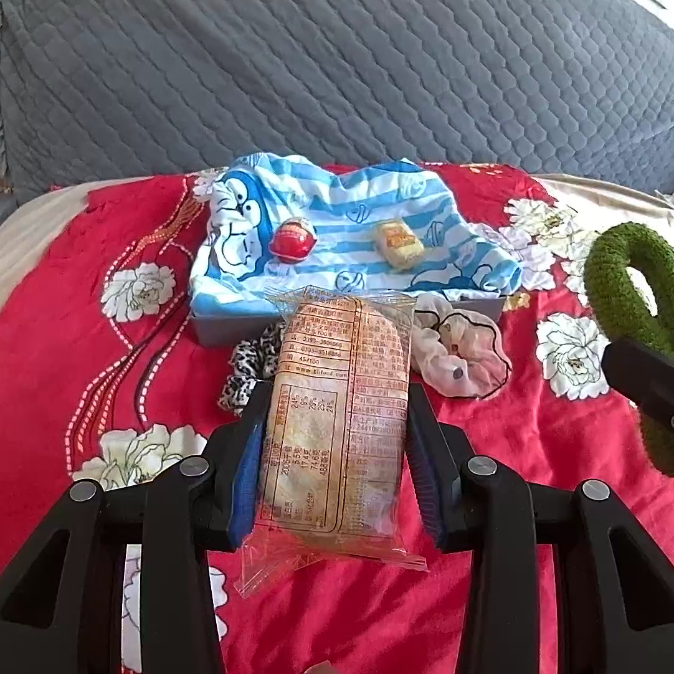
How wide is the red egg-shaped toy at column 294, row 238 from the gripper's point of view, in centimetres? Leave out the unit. 4.4
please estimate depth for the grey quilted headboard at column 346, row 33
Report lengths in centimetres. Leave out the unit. 59.8
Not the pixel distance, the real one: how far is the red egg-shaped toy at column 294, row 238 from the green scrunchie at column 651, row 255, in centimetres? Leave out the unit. 35.2
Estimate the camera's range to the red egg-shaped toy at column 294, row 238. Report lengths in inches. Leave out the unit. 16.3
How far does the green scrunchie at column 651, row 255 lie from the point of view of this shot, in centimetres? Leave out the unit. 10.5
